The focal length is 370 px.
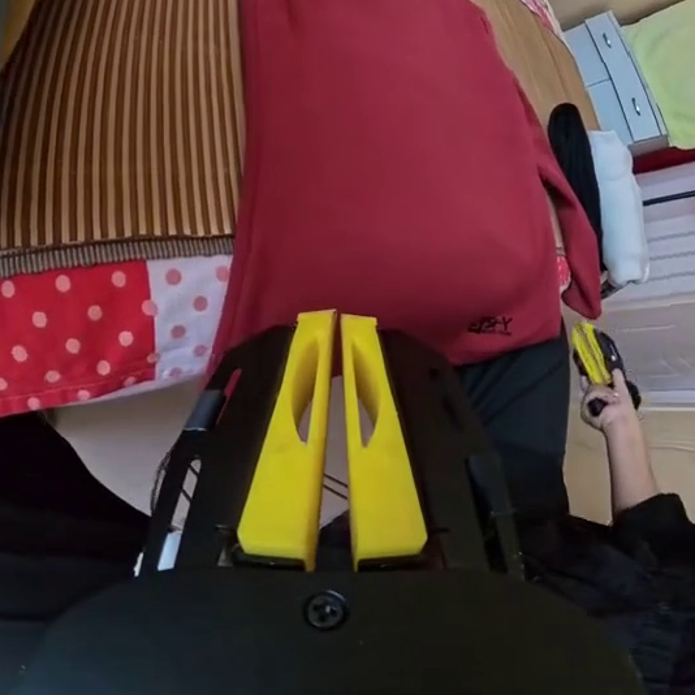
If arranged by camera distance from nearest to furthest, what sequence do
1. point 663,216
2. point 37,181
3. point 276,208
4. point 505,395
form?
1. point 37,181
2. point 276,208
3. point 505,395
4. point 663,216

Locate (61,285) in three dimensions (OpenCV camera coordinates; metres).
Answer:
(-0.167, -0.034, 0.174)

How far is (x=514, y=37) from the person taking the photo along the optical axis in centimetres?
66.9

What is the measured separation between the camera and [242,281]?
0.778ft

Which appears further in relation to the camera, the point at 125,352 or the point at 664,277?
the point at 664,277

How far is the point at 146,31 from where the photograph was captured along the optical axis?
7.35 inches

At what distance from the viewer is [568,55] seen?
1.000m

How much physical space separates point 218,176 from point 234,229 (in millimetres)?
41

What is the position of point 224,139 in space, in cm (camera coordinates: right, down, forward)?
(-9.0, -15.0, 23.2)

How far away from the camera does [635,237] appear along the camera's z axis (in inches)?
25.79

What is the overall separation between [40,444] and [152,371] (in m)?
0.162

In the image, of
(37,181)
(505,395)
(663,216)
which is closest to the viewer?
(37,181)

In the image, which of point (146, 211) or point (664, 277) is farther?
point (664, 277)

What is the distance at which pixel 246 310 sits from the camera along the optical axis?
0.244 metres

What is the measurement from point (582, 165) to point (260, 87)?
0.745 metres

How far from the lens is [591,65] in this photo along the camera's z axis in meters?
1.655

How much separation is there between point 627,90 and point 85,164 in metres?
2.825

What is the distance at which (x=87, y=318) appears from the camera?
0.188 m

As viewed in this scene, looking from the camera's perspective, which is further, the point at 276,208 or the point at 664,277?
the point at 664,277

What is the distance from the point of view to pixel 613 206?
2.162ft

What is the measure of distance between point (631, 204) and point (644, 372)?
2.247 meters

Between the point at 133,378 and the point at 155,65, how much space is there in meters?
0.228

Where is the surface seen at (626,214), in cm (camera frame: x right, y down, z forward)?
(63.7, -29.1, 65.6)
